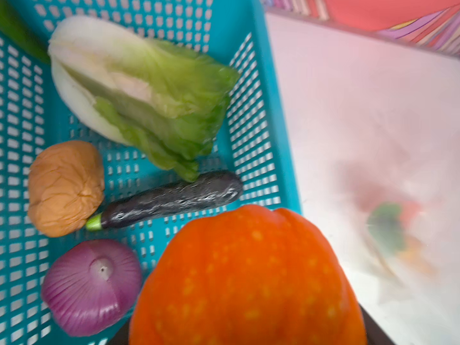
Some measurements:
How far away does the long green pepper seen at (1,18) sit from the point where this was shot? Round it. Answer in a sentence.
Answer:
The long green pepper seen at (1,18) lies at roughly 7 inches from the camera.
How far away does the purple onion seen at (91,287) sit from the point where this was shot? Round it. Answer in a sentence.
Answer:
The purple onion seen at (91,287) lies at roughly 7 inches from the camera.
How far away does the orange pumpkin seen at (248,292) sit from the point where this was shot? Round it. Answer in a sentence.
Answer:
The orange pumpkin seen at (248,292) lies at roughly 2 inches from the camera.
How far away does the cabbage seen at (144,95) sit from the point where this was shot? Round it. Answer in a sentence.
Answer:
The cabbage seen at (144,95) lies at roughly 7 inches from the camera.
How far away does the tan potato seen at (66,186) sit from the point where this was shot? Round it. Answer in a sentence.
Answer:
The tan potato seen at (66,186) lies at roughly 7 inches from the camera.
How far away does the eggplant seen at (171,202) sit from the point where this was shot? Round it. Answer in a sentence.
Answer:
The eggplant seen at (171,202) lies at roughly 9 inches from the camera.
